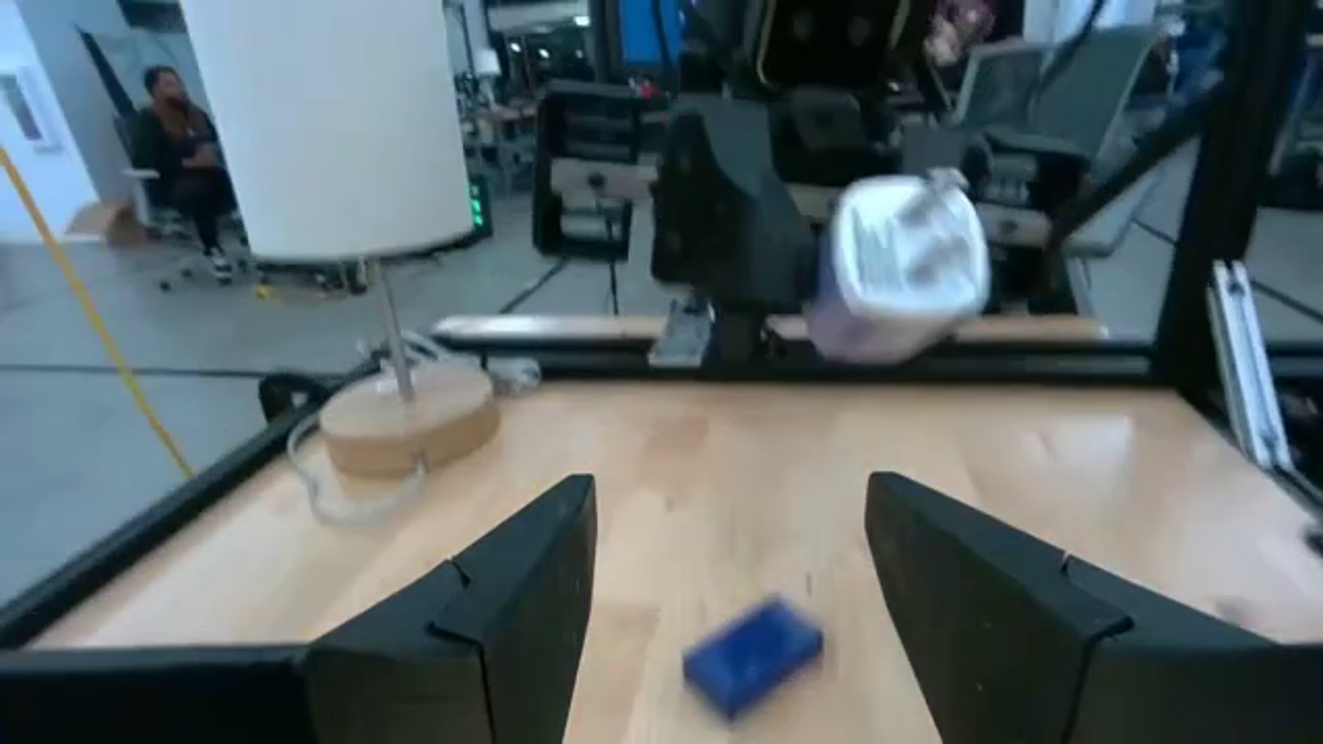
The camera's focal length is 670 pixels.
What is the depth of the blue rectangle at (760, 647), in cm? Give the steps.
Physical size ~ 5.9 cm
Endpoints: (700, 693), (799, 619)
Apparent size = sqrt((799 - 700)**2 + (693 - 619)**2) = 124 px
Depth = focal length * physical size / apparent size = 670 * 5.9 / 124 = 31.9 cm
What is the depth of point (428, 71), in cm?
44.3
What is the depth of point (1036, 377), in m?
0.566
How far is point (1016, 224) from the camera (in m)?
0.228
